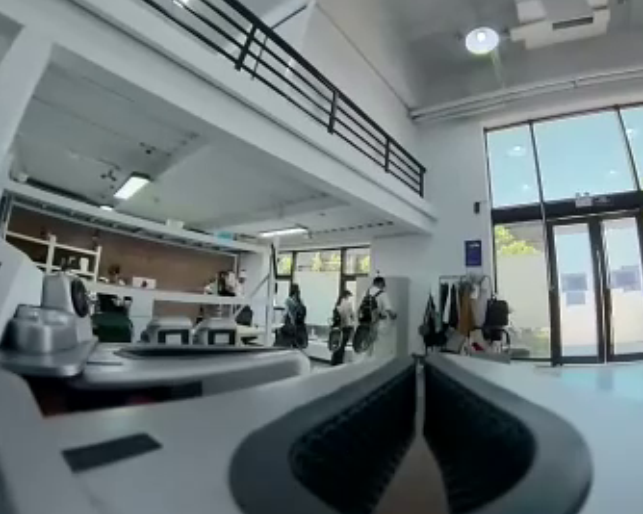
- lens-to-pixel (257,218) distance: 5.36 m
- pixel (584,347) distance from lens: 3.34 m
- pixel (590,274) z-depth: 3.34 m
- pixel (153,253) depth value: 6.52 m
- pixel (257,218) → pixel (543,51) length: 6.40 m
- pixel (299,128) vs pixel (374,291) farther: pixel (374,291)
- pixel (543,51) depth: 3.51 m
